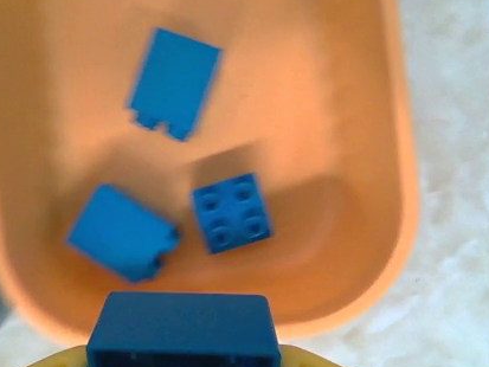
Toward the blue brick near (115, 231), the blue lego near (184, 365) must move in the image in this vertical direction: up.
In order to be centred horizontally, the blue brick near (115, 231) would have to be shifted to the right.
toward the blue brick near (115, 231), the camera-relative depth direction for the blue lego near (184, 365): farther
